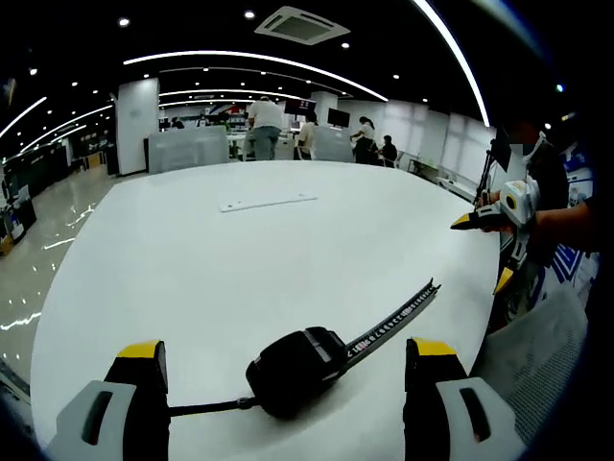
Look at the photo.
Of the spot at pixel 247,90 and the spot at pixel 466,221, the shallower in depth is the spot at pixel 466,221.
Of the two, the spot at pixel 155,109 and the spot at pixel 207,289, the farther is the spot at pixel 155,109.
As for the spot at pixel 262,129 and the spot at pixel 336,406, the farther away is the spot at pixel 262,129.
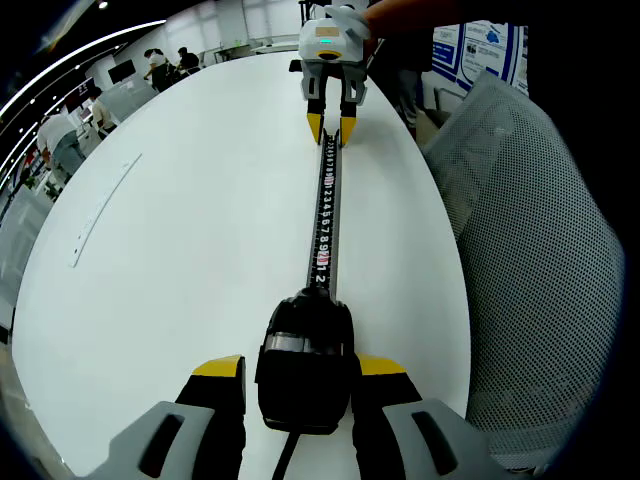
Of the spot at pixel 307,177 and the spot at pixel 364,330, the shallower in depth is the spot at pixel 364,330.
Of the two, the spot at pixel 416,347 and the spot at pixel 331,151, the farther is the spot at pixel 331,151.
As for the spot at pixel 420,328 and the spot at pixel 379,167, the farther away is the spot at pixel 379,167.
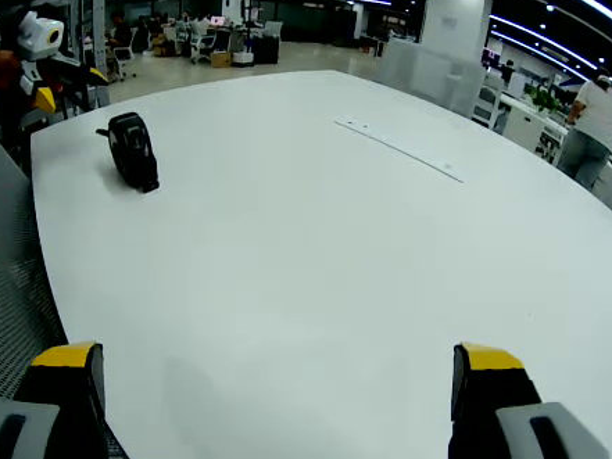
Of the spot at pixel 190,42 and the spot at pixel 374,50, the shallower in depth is the spot at pixel 190,42.
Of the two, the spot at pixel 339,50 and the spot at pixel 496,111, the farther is the spot at pixel 339,50.
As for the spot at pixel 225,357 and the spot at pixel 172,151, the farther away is the spot at pixel 172,151.
